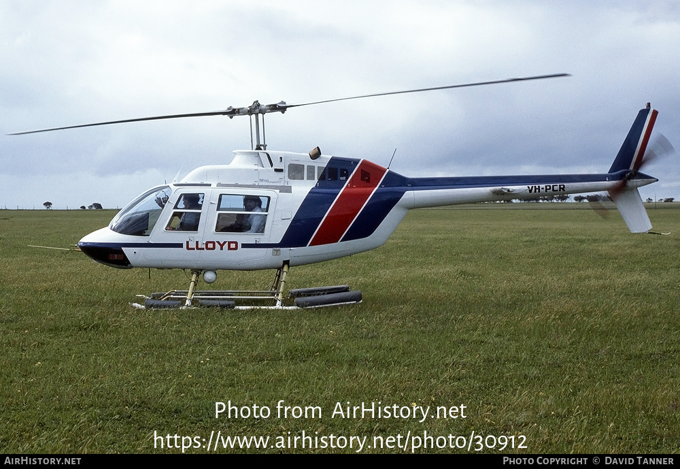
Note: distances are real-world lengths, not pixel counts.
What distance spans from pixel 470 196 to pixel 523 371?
5415mm

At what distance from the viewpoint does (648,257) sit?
782 inches

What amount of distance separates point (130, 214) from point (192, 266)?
159 cm

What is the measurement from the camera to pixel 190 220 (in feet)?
37.1

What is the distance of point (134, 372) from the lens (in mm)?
7168

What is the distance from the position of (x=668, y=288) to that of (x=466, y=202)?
18.7 ft

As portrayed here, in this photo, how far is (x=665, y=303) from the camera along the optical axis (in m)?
11.7

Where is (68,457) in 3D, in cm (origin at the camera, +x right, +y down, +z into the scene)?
(-238, 195, 509)

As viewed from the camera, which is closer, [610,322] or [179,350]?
[179,350]

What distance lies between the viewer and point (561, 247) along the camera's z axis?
22891 mm

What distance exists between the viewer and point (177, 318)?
1013 cm

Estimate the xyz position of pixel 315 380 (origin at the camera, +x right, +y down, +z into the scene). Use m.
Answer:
(-0.29, 1.74, 6.93)

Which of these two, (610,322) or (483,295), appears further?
(483,295)

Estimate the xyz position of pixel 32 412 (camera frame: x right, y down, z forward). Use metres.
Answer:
(-3.14, 1.82, 5.92)

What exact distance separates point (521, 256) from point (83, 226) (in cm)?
3233

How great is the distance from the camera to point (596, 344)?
869cm

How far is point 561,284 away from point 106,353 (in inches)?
425

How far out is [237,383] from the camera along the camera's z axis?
6.88 m

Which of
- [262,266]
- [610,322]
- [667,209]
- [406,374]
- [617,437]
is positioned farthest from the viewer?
[667,209]

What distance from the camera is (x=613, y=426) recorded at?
5711 mm

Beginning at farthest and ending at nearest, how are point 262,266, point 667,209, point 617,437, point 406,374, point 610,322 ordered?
point 667,209 → point 262,266 → point 610,322 → point 406,374 → point 617,437

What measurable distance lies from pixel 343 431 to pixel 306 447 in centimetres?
44
